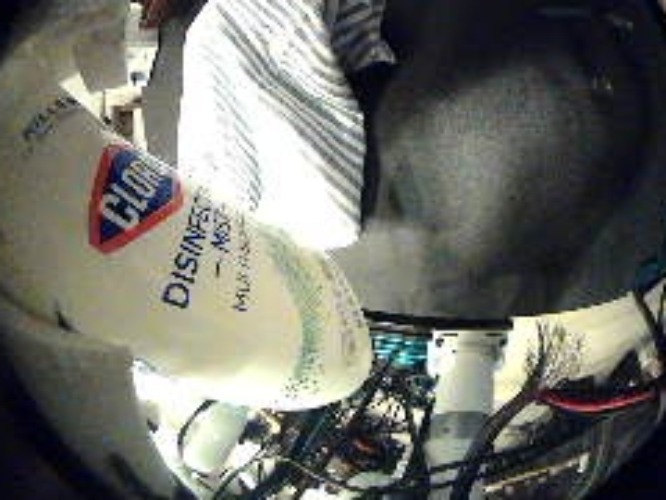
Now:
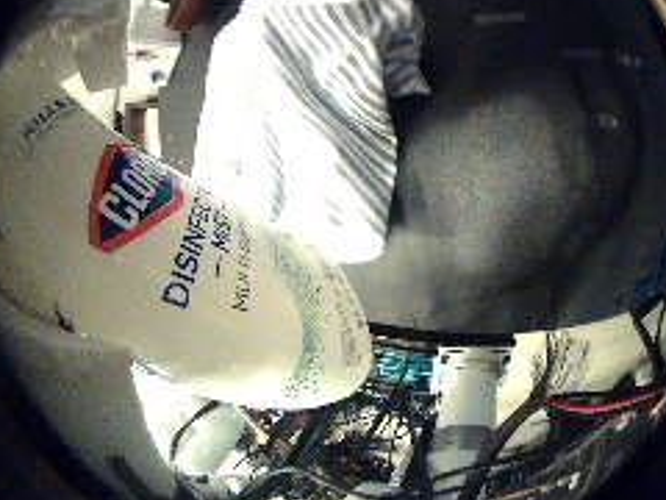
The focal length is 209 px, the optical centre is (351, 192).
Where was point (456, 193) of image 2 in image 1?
[434, 171]
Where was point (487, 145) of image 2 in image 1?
[465, 119]
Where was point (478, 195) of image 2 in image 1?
[459, 173]
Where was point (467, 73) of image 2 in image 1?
[437, 38]
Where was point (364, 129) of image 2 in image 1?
[326, 106]
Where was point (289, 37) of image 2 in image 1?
[243, 20]
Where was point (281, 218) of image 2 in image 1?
[259, 208]
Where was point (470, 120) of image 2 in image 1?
[444, 92]
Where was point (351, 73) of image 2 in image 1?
[300, 47]
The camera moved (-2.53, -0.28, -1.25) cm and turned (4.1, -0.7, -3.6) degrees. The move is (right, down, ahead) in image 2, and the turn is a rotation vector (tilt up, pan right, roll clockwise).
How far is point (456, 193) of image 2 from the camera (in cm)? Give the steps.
Match in image 1: (434, 171)
Lens distortion: too large to triangulate
Depth ~ 17.9 cm
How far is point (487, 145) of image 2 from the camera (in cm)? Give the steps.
Match in image 1: (465, 119)
Lens distortion: too large to triangulate
Depth ~ 16.0 cm
